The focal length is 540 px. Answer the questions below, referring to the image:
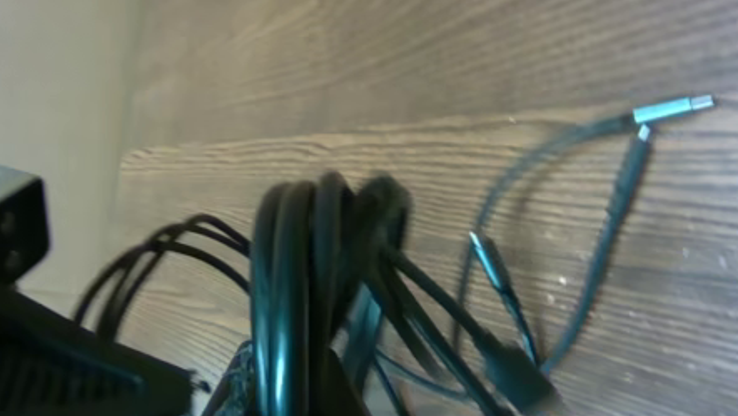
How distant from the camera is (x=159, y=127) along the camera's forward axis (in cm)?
70.1

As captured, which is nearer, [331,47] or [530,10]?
[530,10]

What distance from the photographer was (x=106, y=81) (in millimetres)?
791

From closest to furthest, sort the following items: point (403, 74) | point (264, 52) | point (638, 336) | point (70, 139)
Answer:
1. point (638, 336)
2. point (403, 74)
3. point (264, 52)
4. point (70, 139)

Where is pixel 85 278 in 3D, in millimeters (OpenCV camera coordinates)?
(-431, 108, 787)

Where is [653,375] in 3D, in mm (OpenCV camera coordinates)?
(116, 68, 242)

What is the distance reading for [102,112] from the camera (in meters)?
0.79

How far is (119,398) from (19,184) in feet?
0.34

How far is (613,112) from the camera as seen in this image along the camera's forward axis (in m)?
0.26

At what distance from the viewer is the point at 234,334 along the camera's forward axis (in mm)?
492

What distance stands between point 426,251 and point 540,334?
0.275 feet

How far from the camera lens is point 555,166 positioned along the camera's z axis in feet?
0.93

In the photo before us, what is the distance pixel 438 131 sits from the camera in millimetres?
342

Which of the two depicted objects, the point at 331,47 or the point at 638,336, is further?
the point at 331,47

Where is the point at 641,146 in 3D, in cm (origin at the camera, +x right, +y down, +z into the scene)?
(12.0, -2.8, 25.4)

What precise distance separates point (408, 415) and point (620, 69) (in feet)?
0.73

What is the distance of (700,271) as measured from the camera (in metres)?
0.23

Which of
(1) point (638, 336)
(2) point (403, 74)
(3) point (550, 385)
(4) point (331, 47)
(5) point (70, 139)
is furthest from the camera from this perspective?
(5) point (70, 139)

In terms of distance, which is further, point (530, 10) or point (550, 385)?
point (530, 10)

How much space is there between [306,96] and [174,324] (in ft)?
1.02

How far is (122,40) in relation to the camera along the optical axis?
804mm

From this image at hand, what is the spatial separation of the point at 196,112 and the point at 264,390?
59.0cm

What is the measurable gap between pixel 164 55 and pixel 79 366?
0.66 m
